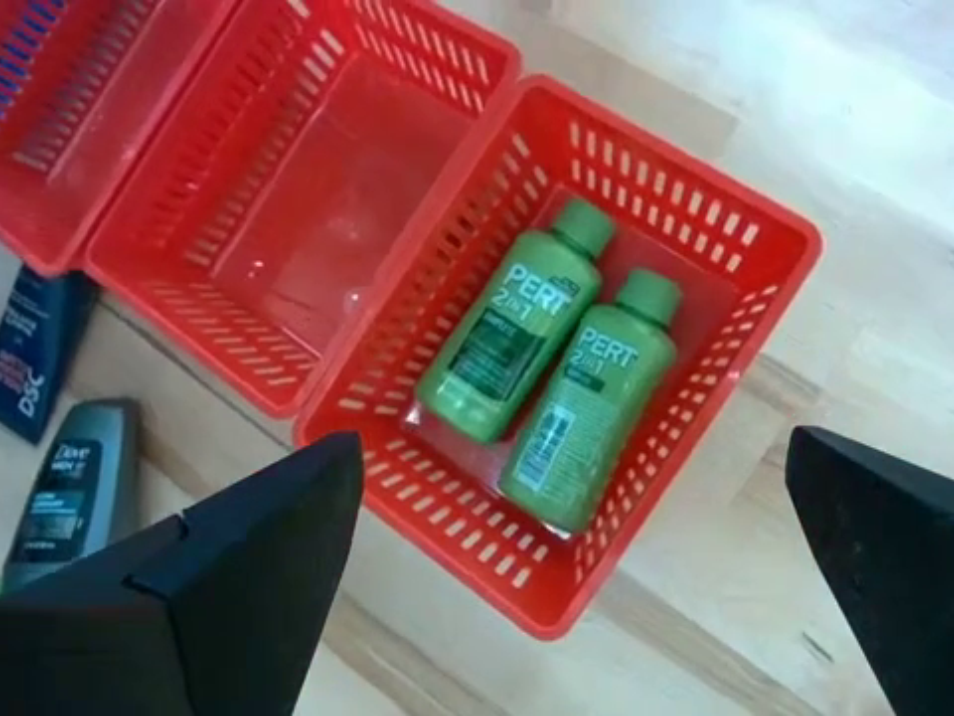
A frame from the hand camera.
lateral correction for the grey tube @ (78, 488) - Left
fingers to the dark blue tube @ (26, 347) forward along the gripper's axis - 7.2 inches
end effector to the grey tube @ (78, 488) axial - 5.3 inches
Image vertical correction to aim the jaws at the grey tube @ (78, 488) - Down
